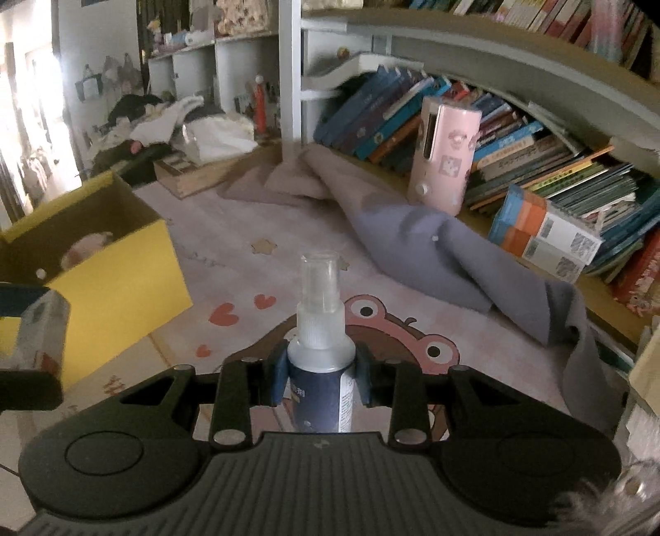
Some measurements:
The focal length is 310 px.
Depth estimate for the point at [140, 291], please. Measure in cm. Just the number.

27.1

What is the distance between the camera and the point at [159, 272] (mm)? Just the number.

279

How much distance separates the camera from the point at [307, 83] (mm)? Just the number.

489

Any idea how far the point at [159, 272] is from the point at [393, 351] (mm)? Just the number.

248

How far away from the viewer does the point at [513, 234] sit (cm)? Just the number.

34.5

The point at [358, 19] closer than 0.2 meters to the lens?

No.

